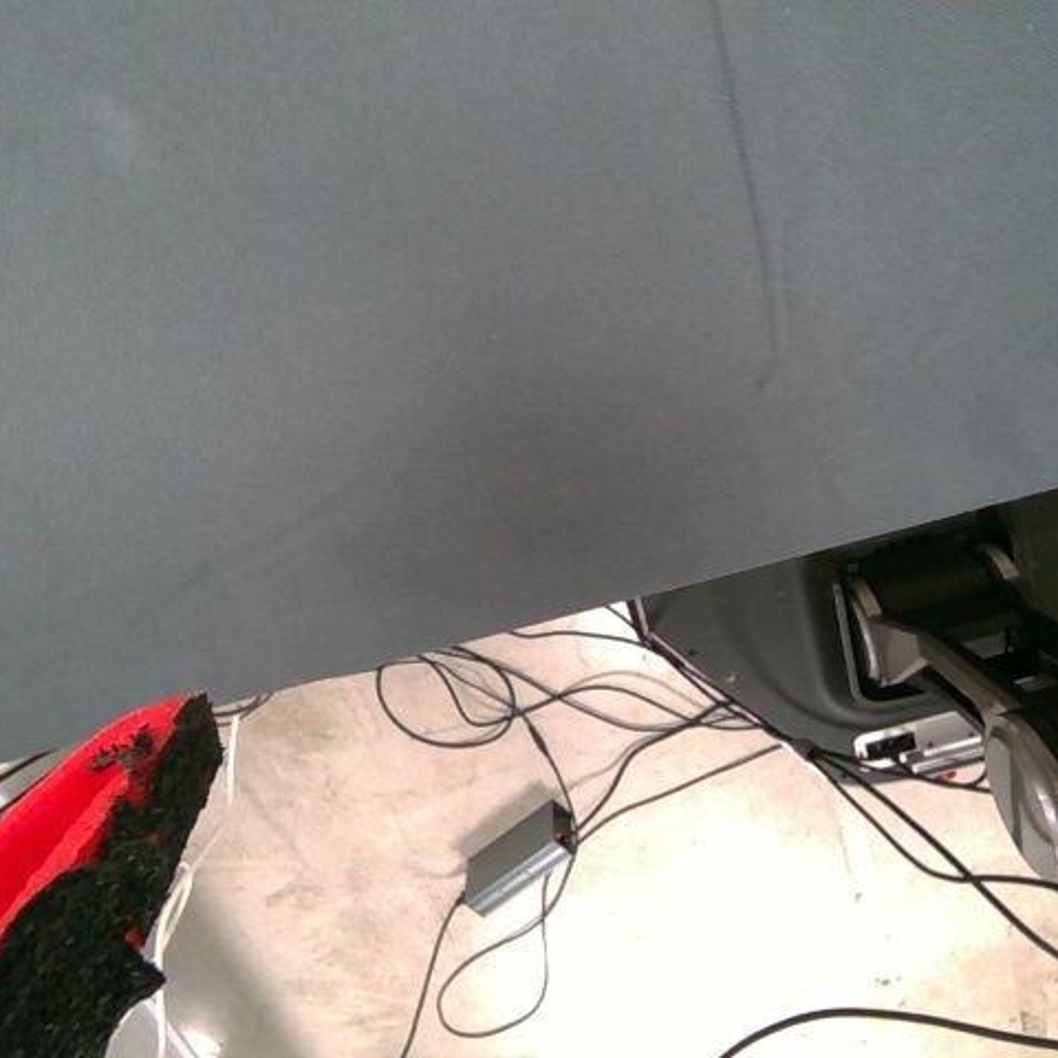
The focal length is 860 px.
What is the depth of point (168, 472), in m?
0.29
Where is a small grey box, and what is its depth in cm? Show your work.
Pixel: (536, 843)
Endpoints: (463, 899), (569, 820)
Size in pixels = √((569 − 463)² + (899 − 820)²) = 132 px
Actual size ≈ 26.5 cm
Depth = focal length × actual size ÷ size in pixels = 860 × 26.5 ÷ 132 = 172.7 cm
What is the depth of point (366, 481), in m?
0.30
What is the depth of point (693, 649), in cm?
108.0
